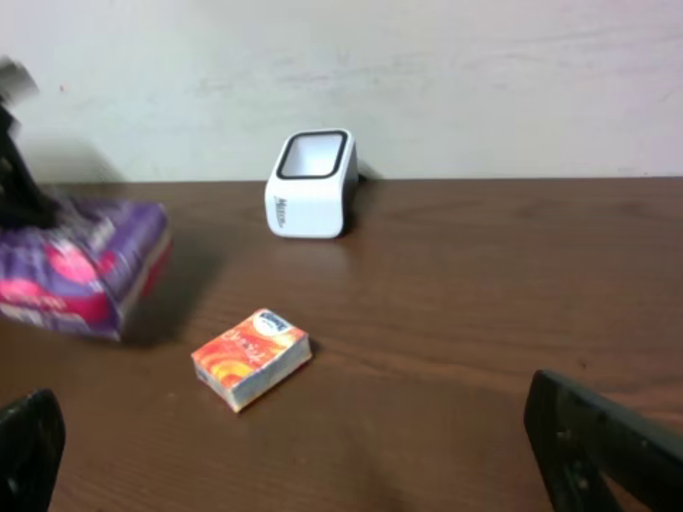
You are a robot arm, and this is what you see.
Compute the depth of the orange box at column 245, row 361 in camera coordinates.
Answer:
around 32.2 cm
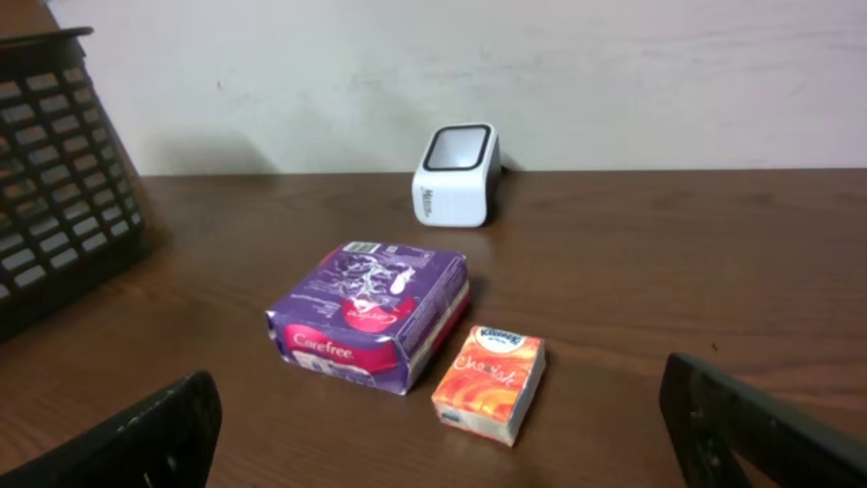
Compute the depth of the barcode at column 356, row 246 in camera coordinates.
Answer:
around 39.8 cm
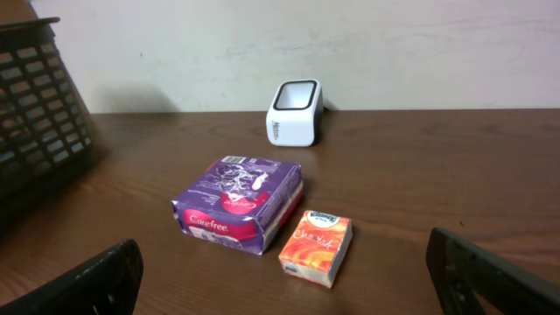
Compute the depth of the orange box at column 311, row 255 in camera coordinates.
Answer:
around 27.0 cm
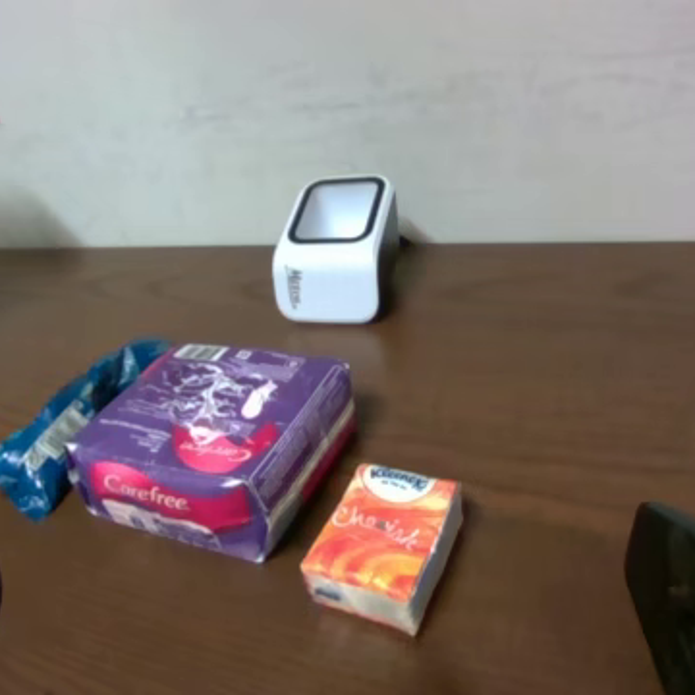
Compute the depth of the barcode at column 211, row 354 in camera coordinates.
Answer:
around 38.9 cm
